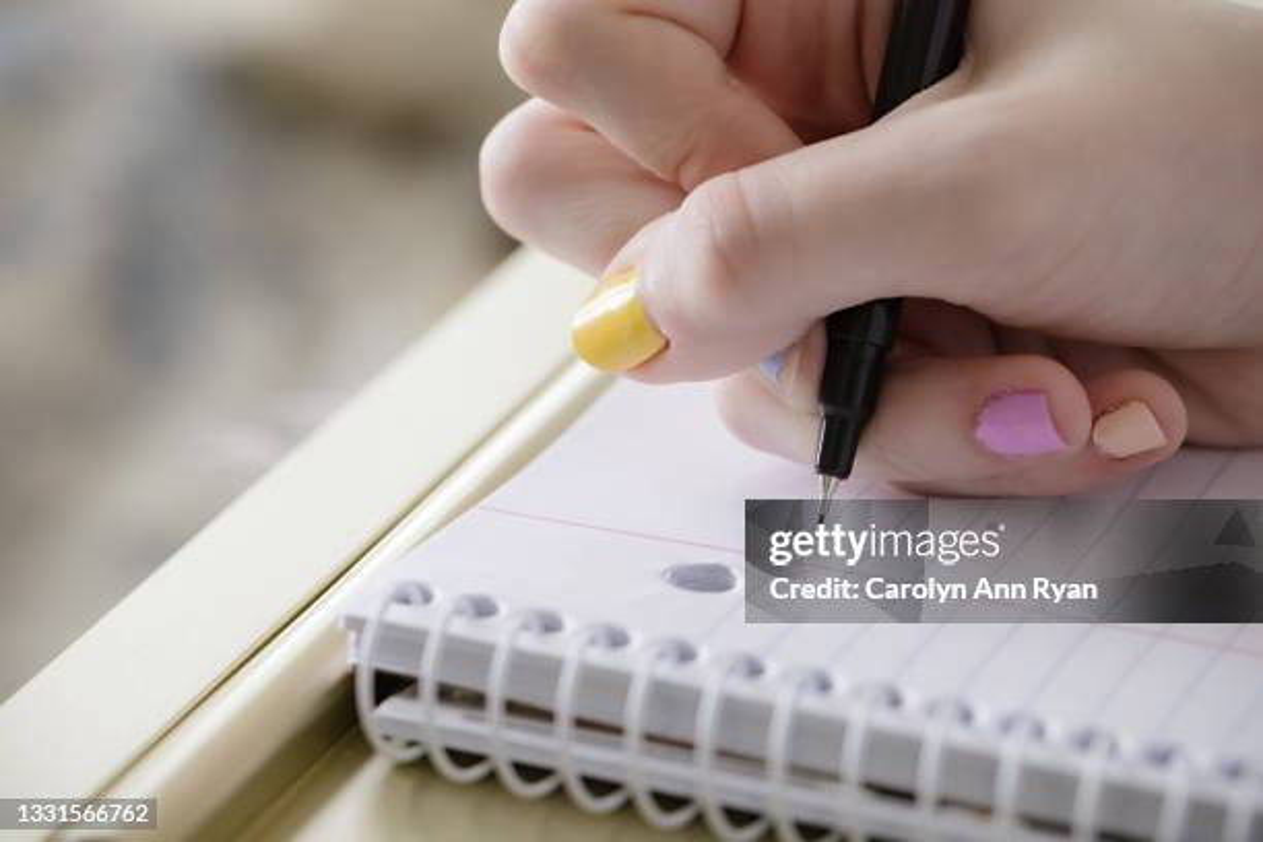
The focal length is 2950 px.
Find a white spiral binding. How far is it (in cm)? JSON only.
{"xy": [496, 702], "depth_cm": 35.6}
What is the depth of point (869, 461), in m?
0.397
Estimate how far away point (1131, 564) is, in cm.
37.8
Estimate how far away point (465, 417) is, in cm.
44.4
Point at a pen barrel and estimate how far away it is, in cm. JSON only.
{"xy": [853, 378], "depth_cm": 38.7}
